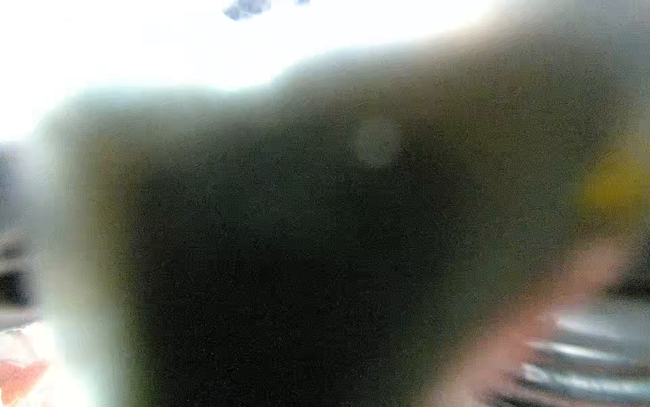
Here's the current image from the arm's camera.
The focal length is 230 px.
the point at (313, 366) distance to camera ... 69 mm.
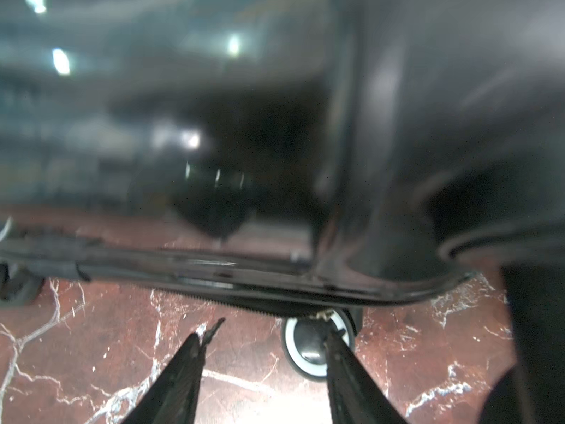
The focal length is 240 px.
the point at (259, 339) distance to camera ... 228 mm.
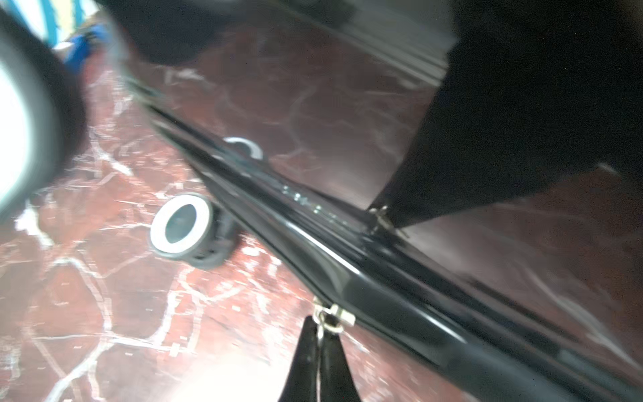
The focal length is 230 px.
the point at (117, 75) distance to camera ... 348 mm.
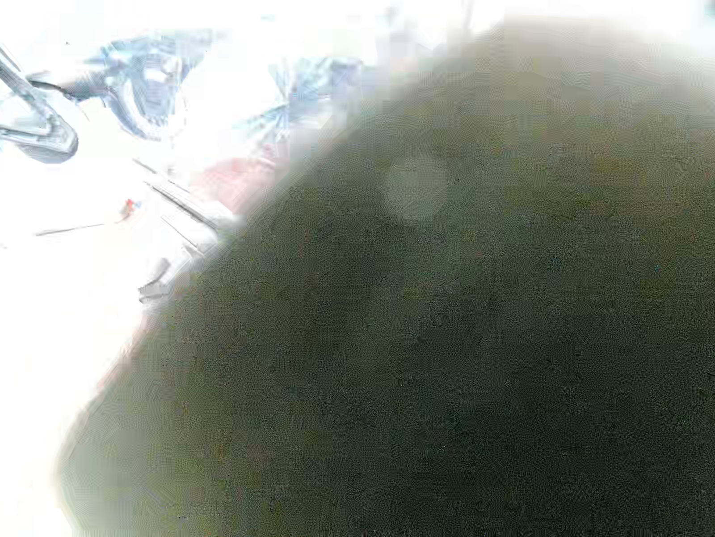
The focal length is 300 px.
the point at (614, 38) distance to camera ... 65 mm.
